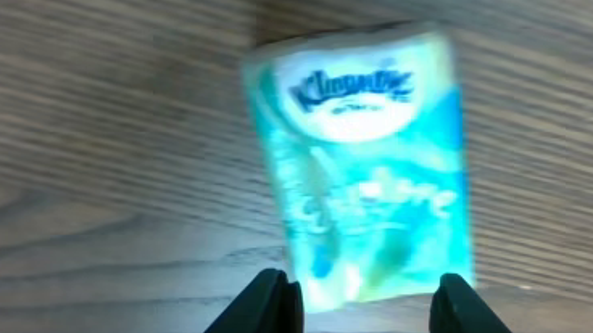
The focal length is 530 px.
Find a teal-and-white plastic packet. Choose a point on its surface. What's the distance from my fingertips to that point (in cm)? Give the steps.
Where the fingertips would meet: pixel (355, 299), depth ≈ 9.5 cm
Teal-and-white plastic packet: pixel (353, 89), depth ≈ 12.7 cm
Ahead = object depth - fingertip depth = 12.7 - 9.5 = 3.2 cm
Right of the fingertips ≈ -0.1 cm
Down from the fingertips ≈ -4.0 cm
Distance = sqrt(ahead^2 + right^2 + down^2) = sqrt(3.2^2 + (-0.1)^2 + (-4.0)^2) = 5.1 cm
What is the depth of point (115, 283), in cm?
17.2
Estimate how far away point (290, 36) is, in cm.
14.9
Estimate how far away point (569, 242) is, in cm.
17.8
